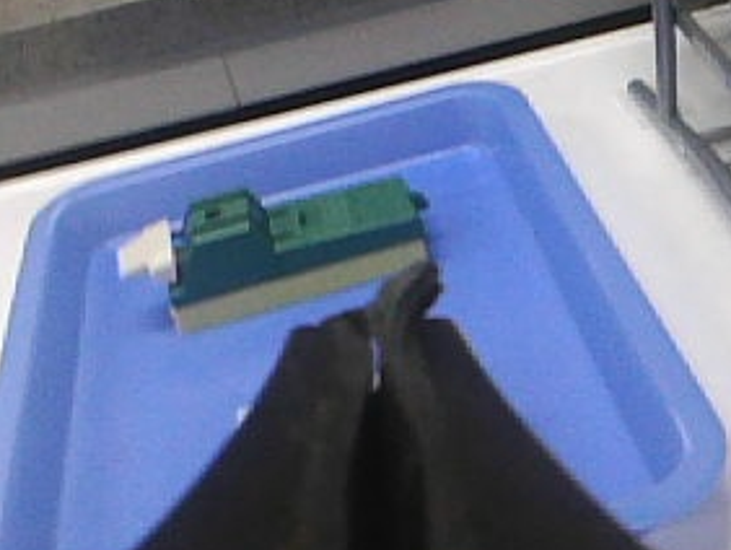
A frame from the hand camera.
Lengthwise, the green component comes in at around 11.2 centimetres.
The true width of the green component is 4.6 centimetres.
